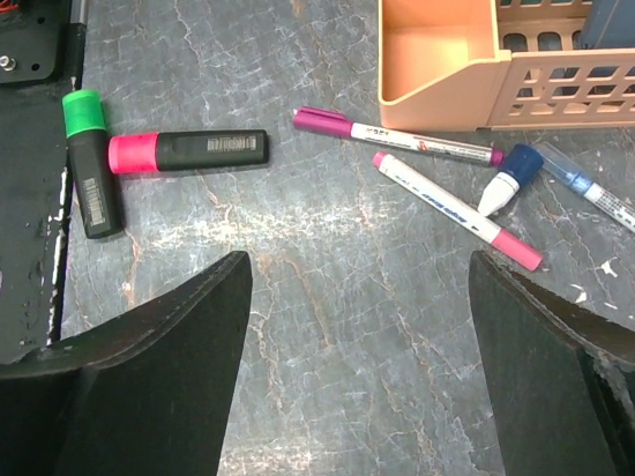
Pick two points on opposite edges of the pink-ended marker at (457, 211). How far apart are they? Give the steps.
Actual size ≈ 12.2 cm
Opposite edges: (374, 156), (538, 264)
Apparent size = √((538 - 374)² + (264 - 156)²) = 196 px
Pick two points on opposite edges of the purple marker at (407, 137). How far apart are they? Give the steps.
Actual size ≈ 14.1 cm
Opposite edges: (294, 115), (502, 157)
Apparent size = √((502 - 294)² + (157 - 115)²) = 212 px
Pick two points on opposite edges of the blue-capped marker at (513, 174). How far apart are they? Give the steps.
Actual size ≈ 5.2 cm
Opposite edges: (480, 214), (534, 150)
Apparent size = √((534 - 480)² + (214 - 150)²) = 84 px
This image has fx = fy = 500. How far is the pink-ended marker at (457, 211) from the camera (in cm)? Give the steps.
Depth = focal length · actual size / apparent size = 500 · 12.2 / 196 = 31.1 cm
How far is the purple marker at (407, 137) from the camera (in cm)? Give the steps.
Depth = focal length · actual size / apparent size = 500 · 14.1 / 212 = 33.3 cm
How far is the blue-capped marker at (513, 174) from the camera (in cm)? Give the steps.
Depth = focal length · actual size / apparent size = 500 · 5.2 / 84 = 31.0 cm
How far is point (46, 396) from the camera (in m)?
0.053
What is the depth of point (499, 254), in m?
0.314
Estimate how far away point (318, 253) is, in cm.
32.2
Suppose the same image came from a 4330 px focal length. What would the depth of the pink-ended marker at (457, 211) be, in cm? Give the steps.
Depth = focal length · actual size / apparent size = 4330 · 12.2 / 196 = 269.5 cm
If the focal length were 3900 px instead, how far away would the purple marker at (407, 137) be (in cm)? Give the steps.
Depth = focal length · actual size / apparent size = 3900 · 14.1 / 212 = 259.4 cm
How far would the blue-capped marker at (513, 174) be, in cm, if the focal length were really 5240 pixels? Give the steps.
Depth = focal length · actual size / apparent size = 5240 · 5.2 / 84 = 324.4 cm
